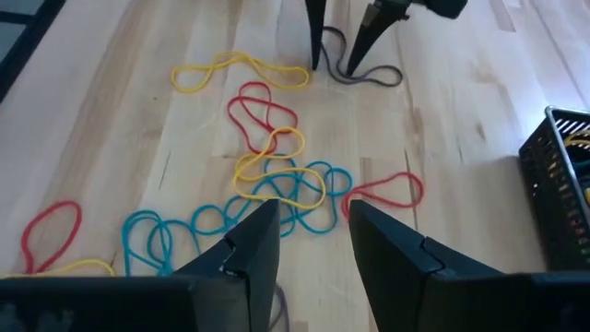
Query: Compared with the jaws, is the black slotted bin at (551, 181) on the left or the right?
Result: Right.
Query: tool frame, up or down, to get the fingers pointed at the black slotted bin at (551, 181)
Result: Down.
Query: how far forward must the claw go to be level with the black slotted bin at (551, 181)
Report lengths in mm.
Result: 127 mm.
